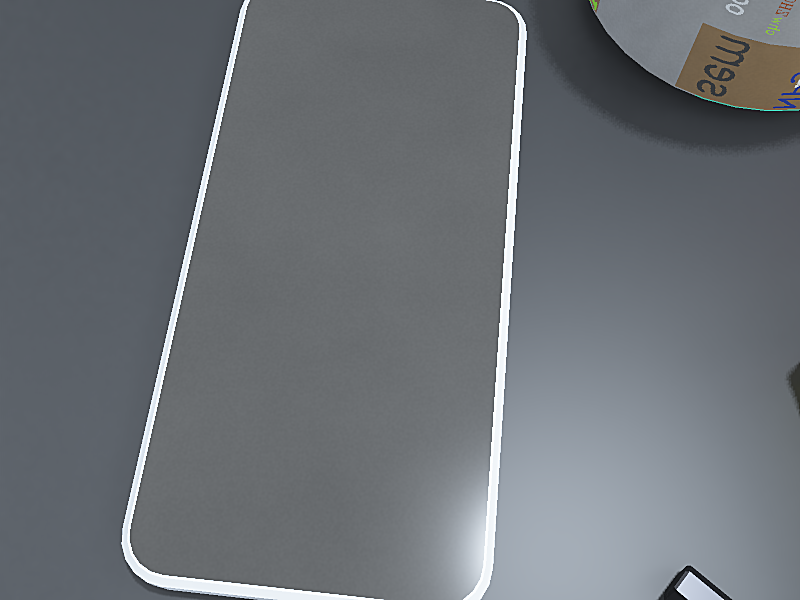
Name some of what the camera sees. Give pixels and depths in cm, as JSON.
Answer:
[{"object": "phone", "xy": [341, 312], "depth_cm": 19.6}]

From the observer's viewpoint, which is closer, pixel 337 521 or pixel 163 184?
pixel 337 521

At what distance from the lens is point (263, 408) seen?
18.7 centimetres

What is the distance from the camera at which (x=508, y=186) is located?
0.21m

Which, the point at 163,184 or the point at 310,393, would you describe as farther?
the point at 163,184

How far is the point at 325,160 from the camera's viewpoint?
0.21 meters

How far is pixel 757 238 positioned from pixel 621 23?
0.06m

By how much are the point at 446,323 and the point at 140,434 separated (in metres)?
0.07

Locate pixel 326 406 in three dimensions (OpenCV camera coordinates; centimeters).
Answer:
(-1.5, 2.2, 18.7)

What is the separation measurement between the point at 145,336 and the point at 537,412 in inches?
3.49

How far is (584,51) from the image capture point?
0.769 feet

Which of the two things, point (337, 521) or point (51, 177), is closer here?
point (337, 521)

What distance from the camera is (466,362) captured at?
0.19 meters

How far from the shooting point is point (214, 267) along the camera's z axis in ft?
0.66

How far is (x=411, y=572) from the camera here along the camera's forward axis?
174 mm

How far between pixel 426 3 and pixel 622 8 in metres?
0.05

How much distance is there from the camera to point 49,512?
18.7 cm

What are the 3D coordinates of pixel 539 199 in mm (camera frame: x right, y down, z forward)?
(33, -24, 217)
